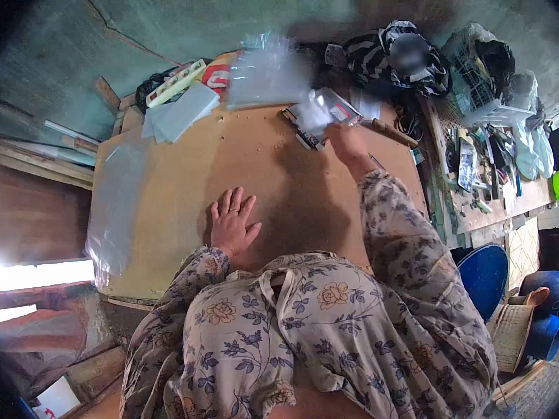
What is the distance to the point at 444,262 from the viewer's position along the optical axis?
0.220m

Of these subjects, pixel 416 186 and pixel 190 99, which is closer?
pixel 416 186

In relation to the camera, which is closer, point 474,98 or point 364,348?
point 364,348

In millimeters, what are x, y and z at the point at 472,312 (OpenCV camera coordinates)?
(205, 113, 139)

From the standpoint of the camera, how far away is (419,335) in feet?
0.476

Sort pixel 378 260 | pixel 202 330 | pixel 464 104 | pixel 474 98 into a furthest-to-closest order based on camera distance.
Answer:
1. pixel 464 104
2. pixel 474 98
3. pixel 378 260
4. pixel 202 330

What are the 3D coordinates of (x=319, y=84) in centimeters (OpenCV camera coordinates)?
(11.5, -37.6, 55.8)

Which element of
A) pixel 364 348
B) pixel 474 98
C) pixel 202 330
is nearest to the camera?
pixel 364 348

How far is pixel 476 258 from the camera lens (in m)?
0.792

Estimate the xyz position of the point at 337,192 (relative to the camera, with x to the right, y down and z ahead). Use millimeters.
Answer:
(136, -41, 497)

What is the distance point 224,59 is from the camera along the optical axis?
538 mm

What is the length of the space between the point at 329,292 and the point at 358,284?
0.132 feet

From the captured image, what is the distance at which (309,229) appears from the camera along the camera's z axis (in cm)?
49.7

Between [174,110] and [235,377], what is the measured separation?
0.663 metres

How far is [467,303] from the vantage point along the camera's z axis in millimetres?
155

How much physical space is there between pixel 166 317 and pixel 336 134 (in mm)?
467

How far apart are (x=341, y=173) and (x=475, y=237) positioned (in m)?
0.499

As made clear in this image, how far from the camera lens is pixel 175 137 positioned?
0.542m

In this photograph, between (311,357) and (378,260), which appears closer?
(311,357)

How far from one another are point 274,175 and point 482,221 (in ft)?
2.192

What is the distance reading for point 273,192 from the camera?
1.683 ft

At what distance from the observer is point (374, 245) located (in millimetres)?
345

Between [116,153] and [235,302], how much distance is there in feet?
2.136
